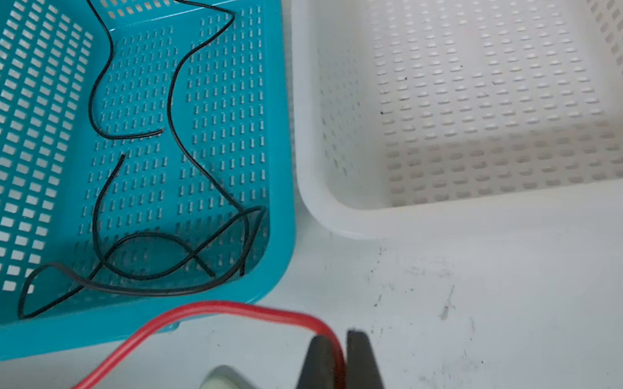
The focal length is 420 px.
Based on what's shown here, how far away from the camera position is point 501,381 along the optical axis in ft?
0.881

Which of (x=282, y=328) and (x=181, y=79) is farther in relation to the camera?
(x=181, y=79)

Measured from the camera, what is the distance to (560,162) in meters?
0.293

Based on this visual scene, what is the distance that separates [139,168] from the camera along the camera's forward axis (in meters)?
0.385

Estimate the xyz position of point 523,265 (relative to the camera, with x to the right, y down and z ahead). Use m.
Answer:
(0.145, 0.043, 0.284)

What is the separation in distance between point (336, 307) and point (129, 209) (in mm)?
195

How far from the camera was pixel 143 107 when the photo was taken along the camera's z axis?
0.409 m

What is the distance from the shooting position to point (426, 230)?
20.5 cm

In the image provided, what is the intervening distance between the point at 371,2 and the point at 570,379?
1.049 ft

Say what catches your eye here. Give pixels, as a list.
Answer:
- black cable (170, 114)

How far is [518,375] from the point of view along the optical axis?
267 millimetres

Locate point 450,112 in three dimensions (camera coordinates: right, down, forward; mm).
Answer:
(115, -63, 327)

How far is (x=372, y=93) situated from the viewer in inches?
13.61

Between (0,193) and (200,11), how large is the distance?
0.239m

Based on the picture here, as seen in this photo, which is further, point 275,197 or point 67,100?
point 67,100

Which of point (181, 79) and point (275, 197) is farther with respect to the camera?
point (181, 79)

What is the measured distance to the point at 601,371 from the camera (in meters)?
0.256

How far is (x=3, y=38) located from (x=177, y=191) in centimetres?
19.4
